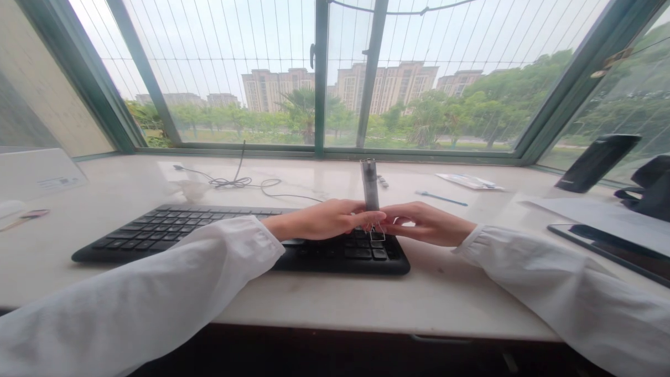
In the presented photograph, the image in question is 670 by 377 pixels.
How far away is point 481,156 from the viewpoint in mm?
847

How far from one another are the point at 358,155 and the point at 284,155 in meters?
0.359

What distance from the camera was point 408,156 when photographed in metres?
0.851

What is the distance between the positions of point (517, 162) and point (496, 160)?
0.082 meters

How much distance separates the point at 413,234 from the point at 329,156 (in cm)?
64.4

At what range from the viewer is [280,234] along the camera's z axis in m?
0.185

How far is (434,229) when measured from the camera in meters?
0.226

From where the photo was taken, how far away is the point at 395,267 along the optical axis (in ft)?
0.714

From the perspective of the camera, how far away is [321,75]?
61.1cm

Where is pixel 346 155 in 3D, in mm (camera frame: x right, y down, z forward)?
(52, -209, 821)

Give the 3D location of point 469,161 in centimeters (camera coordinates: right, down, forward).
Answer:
(64.5, -17.1, 85.8)

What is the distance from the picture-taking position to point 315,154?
2.613 ft

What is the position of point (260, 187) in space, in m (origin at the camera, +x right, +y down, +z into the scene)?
(-0.205, -0.002, 0.457)

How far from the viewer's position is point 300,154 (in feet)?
2.714

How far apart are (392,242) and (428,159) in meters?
0.768

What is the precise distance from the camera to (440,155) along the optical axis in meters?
0.844

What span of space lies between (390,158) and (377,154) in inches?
2.62
